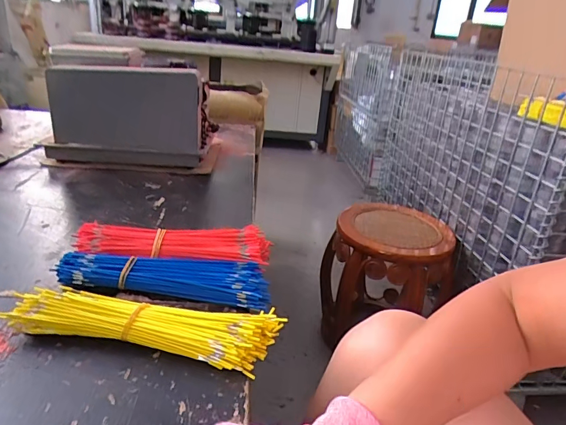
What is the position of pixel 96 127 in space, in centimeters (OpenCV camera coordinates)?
(-38.7, -17.7, 85.7)

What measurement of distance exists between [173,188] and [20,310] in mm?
413

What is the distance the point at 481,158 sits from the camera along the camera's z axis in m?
1.019

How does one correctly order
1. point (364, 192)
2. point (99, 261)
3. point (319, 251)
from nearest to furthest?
point (99, 261)
point (319, 251)
point (364, 192)

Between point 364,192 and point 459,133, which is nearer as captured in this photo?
point 459,133

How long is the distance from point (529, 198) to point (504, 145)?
0.444ft

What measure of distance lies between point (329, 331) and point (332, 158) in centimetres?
183.6

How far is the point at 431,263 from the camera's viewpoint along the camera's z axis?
3.380 ft

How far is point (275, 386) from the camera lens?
1.068 meters

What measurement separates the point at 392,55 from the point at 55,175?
59.45 inches

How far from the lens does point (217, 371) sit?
1.285 feet

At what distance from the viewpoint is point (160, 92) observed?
0.820 meters

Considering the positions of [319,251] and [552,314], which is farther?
[319,251]

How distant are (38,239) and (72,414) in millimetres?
333

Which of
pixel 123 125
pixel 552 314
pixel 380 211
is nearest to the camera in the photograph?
pixel 552 314

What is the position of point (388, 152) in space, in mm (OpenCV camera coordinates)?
(420, -240, 1640)

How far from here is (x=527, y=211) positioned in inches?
34.00

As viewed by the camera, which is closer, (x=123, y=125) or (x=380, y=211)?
(x=123, y=125)

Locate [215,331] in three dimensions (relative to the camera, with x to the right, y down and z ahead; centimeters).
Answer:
(-6.7, 11.8, 40.9)

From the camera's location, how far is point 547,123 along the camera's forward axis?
847 mm

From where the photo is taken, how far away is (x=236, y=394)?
1.212ft

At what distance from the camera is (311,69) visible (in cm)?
252.2

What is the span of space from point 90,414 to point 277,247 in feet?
5.050
